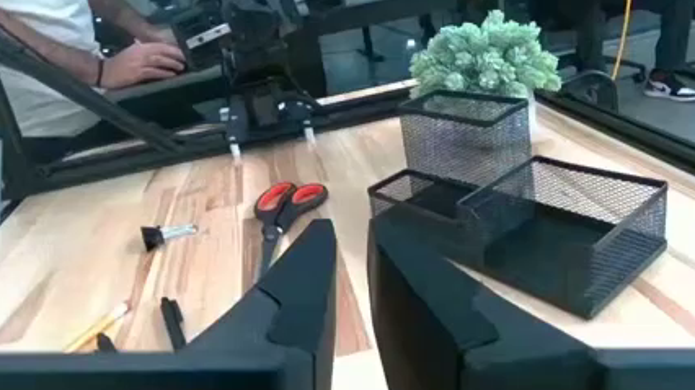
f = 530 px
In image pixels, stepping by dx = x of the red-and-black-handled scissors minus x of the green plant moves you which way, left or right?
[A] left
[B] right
[A]

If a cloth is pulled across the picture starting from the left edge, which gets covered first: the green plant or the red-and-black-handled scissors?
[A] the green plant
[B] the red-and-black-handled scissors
[B]

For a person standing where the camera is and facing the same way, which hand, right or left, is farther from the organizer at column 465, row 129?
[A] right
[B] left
[B]

